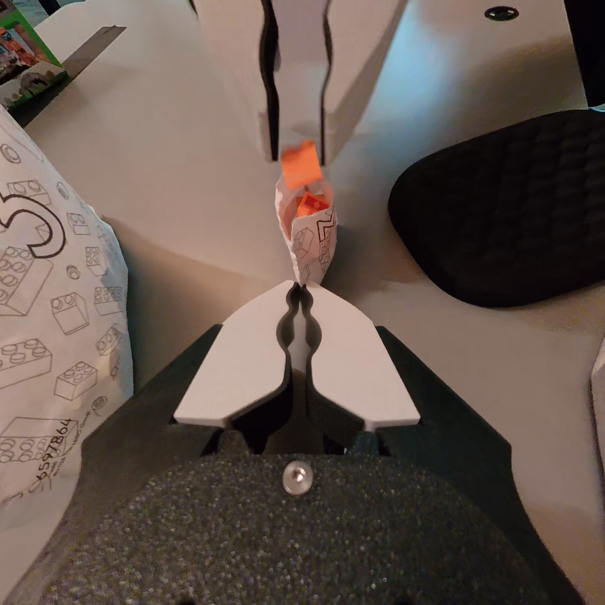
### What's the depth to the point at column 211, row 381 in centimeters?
Approximately 7.2 centimetres.

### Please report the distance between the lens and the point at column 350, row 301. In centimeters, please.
It's 16.7 centimetres away.

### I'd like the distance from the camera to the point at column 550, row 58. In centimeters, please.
Maybe 24.7 centimetres.

